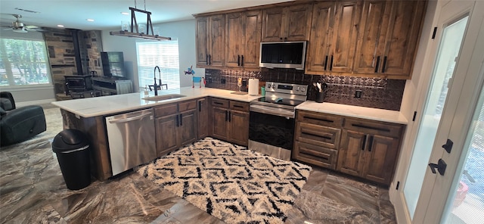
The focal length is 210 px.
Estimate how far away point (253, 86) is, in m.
3.750
